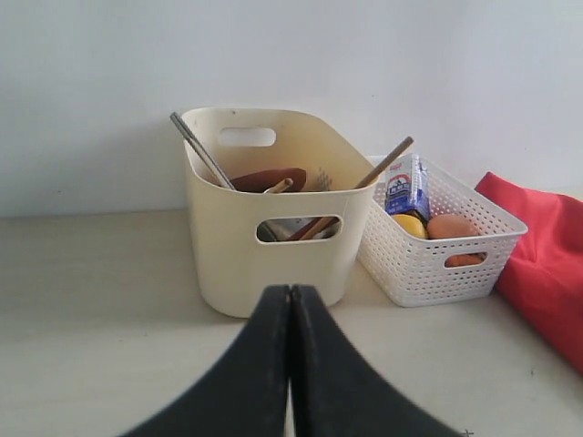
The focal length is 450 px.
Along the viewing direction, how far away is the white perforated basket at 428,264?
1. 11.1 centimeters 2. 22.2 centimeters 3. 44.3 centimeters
3
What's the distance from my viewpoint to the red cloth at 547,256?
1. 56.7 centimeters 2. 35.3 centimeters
1
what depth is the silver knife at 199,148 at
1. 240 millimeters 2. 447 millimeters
2
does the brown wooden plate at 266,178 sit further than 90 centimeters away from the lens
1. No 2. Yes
1
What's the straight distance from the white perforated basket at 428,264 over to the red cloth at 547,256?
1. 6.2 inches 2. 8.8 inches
2
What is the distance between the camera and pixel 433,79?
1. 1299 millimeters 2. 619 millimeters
2
